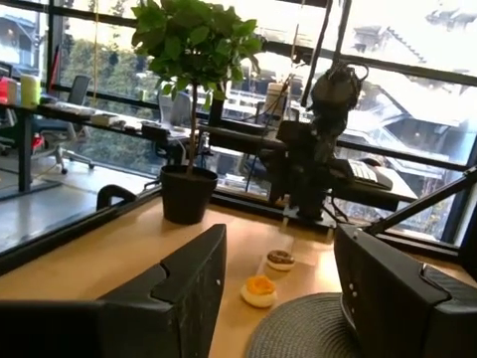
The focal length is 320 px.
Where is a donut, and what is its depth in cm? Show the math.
Pixel: (281, 262)
Edge pixels: (267, 260), (294, 260)
Size in the image = 294 - 267 = 27 px
Actual size ≈ 4.6 cm
Distance = focal length * actual size / size in the image = 320 * 4.6 / 27 = 54.5 cm
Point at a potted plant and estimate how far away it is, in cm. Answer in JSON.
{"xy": [195, 39], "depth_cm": 50.9}
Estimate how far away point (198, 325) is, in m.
0.069
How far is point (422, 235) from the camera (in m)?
0.830
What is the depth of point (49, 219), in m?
2.629
